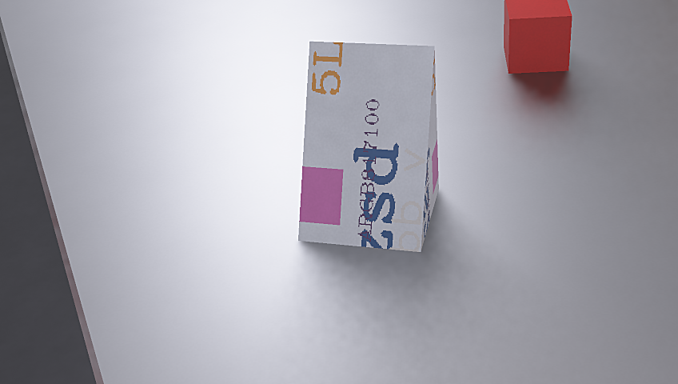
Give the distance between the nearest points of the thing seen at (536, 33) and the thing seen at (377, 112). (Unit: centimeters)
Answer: 8.5cm
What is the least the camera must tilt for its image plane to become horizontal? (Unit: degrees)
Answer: 55 deg
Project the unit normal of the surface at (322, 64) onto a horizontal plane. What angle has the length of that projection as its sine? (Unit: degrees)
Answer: 57 deg
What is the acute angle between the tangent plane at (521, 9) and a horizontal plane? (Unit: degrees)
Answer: 0 deg
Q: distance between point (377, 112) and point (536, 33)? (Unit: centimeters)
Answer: 10.7cm
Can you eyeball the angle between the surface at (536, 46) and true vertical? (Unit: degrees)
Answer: 0 deg
